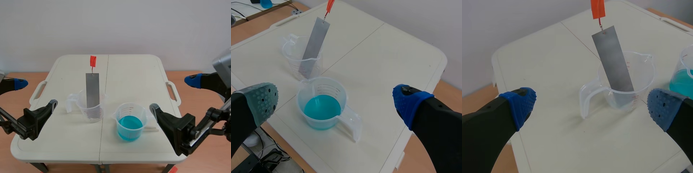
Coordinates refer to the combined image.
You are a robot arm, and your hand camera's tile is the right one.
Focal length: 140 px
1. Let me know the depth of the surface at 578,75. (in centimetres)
Maybe 35.8 centimetres.
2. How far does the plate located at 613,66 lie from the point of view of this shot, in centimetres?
Close to 26.2 centimetres.
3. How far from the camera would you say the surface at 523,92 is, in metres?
It's 0.096 metres away.
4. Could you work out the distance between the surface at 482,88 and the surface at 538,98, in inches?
Around 20.5 inches, point to point.
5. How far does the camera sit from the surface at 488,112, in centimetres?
That's 6.9 centimetres.
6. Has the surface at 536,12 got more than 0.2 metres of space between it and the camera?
Yep
